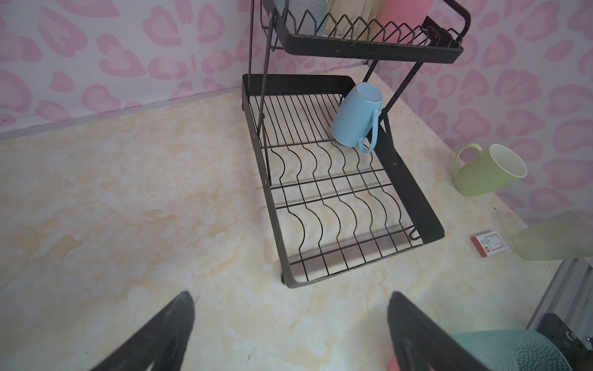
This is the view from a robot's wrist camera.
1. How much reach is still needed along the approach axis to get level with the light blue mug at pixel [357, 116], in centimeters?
36.5 cm
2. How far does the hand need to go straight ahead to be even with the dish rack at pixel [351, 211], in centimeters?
26.9 cm
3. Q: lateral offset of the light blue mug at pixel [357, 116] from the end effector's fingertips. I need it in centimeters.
13.5 cm right
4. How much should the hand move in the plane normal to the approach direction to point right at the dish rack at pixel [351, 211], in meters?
0.117 m right, 0.133 m down
